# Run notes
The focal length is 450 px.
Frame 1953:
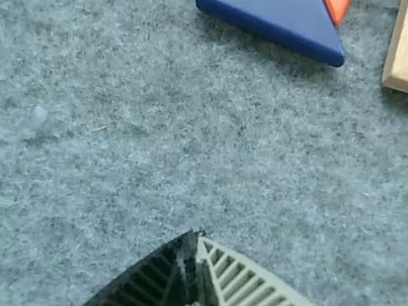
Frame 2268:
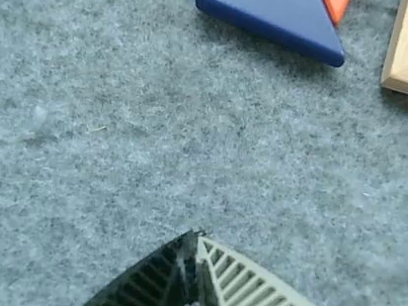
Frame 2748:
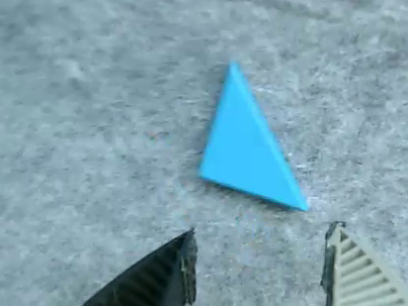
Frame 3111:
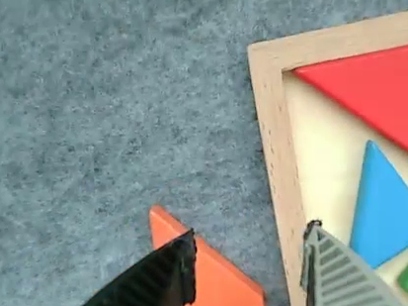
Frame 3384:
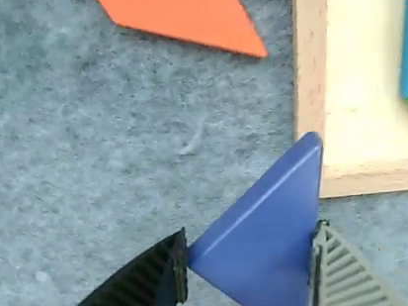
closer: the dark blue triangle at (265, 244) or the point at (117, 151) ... The dark blue triangle at (265, 244).
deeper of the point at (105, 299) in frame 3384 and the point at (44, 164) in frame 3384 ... The point at (44, 164) in frame 3384.
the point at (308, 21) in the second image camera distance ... 13.0 cm.
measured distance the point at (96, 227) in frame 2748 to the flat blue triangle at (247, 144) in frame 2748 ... 5.6 cm.
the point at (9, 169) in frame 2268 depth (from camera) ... 13.8 cm.
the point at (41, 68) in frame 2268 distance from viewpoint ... 14.2 cm.
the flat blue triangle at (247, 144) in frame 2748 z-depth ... 12.6 cm.
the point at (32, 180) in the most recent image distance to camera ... 17.6 cm.
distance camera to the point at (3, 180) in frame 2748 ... 14.1 cm.
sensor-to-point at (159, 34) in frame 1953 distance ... 14.1 cm.
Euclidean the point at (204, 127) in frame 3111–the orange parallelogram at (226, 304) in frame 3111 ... 6.1 cm.
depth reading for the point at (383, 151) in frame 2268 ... 13.2 cm.
